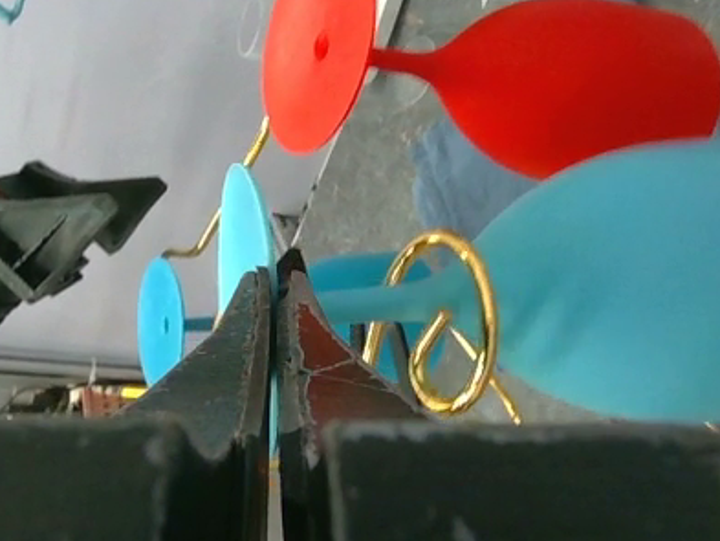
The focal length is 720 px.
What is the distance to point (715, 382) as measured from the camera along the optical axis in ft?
0.573

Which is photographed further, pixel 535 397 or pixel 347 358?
pixel 535 397

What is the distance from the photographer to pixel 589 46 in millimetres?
260

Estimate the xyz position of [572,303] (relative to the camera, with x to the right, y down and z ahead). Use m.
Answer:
(0.048, 0.007, 0.172)

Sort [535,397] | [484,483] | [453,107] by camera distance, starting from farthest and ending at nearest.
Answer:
[535,397]
[453,107]
[484,483]

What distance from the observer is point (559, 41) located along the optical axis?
259 millimetres

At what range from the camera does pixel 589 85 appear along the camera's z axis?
26.0 centimetres

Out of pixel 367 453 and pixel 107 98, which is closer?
pixel 367 453

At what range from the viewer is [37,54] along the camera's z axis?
2.361 ft

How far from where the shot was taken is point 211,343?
3.96 inches

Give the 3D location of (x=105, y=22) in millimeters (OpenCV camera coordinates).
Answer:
(-273, -265, 726)

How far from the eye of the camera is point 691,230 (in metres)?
0.169

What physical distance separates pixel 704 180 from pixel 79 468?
0.171m

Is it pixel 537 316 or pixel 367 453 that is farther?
pixel 537 316

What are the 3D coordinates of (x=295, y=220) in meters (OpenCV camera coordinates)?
(-0.086, -0.066, 0.948)

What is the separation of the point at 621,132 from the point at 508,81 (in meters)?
0.048

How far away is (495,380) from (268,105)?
1.131 feet

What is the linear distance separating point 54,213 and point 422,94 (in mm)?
378

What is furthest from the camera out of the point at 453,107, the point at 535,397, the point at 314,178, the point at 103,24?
the point at 314,178

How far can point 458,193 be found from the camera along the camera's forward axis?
1.932ft

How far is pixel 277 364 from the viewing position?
10.1 centimetres

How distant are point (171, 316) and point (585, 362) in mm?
251

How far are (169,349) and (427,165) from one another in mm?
325
